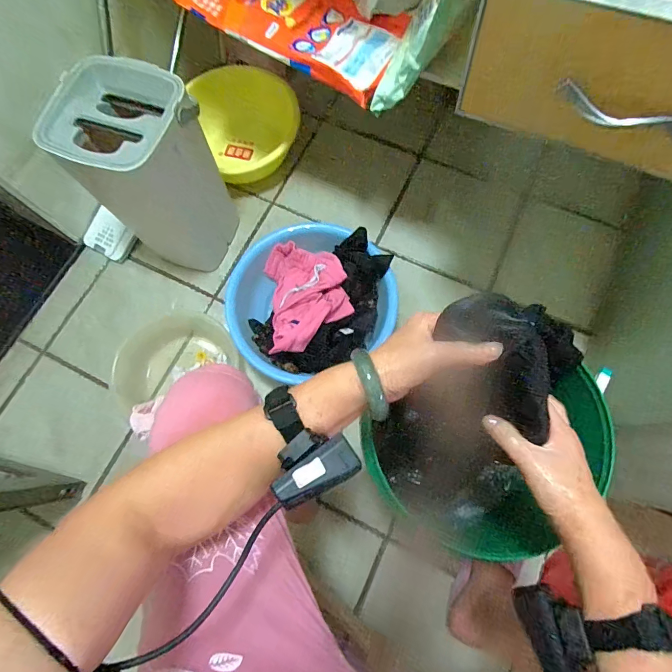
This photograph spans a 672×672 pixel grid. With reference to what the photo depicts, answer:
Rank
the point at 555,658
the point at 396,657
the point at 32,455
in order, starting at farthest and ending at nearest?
the point at 32,455 → the point at 396,657 → the point at 555,658

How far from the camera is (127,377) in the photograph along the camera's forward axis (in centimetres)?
85.6

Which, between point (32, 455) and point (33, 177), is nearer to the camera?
point (33, 177)

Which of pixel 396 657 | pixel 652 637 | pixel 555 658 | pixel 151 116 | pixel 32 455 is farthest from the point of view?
pixel 32 455

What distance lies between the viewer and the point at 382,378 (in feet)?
1.07

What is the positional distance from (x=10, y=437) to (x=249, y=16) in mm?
989

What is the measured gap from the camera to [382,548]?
0.78m

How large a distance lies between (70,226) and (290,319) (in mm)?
576

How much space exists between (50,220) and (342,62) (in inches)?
27.58

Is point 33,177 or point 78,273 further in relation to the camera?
point 78,273

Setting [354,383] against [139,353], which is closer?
[354,383]

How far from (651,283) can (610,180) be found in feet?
0.77

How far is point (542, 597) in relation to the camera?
0.31 m

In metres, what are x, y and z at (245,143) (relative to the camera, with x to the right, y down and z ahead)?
(-0.250, -0.529, 1.049)

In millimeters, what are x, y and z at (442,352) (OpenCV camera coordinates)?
(89, 14, 317)

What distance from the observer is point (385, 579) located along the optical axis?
758 mm

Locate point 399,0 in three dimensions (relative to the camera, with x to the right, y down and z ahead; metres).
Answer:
(0.109, -0.574, 0.651)

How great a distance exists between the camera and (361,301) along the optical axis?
33.02 inches

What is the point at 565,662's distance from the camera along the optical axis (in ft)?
0.93

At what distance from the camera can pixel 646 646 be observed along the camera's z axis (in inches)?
10.19

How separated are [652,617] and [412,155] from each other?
98.6 cm

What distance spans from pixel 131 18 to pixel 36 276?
60.1 cm

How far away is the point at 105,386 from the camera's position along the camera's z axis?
2.595ft
